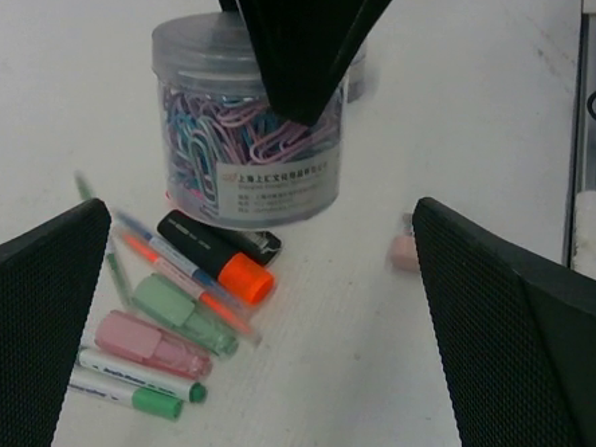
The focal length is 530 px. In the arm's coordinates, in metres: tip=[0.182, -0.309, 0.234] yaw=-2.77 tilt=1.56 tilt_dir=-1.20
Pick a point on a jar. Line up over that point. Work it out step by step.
Jar: pixel (246, 167)
Going straight down, the gripper lands at: (254, 236)
Gap right in the image ≈ 0.001 m
Gap up in the image ≈ 0.010 m
Image right, in the arm's axes = (cos(yaw), sin(yaw)) = (cos(-2.77), sin(-2.77)) = (-0.932, -0.363)
Image up, in the arm's axes = (-sin(yaw), cos(yaw)) = (0.363, -0.932)
Move = gap right × image right + gap up × image up = 0.001 × (-0.932, -0.363) + 0.010 × (0.363, -0.932) = (0.003, -0.010) m
Goal = tip + move = (0.182, -0.309) + (0.003, -0.010) = (0.185, -0.319) m
Length of the move = √(0.003² + (-0.010)²) = 0.010 m
Lined up already (within 0.02 m)? 0.010 < 0.02, so yes
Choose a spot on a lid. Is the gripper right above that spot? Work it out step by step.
Lid: pixel (151, 402)
Going straight down, the gripper lands at: (254, 236)
Gap right in the image ≈ -0.114 m
Gap up in the image ≈ 0.019 m (as if seen from straight overhead; perspective puts the point's pixel below the landing spot)
Image right, in the arm's axes = (cos(yaw), sin(yaw)) = (cos(-2.77), sin(-2.77)) = (-0.932, -0.363)
Image up, in the arm's axes = (-sin(yaw), cos(yaw)) = (0.363, -0.932)
Move = gap right × image right + gap up × image up = -0.114 × (-0.932, -0.363) + 0.019 × (0.363, -0.932) = (0.113, 0.024) m
Goal = tip + move = (0.182, -0.309) + (0.113, 0.024) = (0.295, -0.285) m
Length of the move = √(0.113² + 0.024²) = 0.116 m
Lined up (within 0.02 m)? 0.116 ≥ 0.02, so no
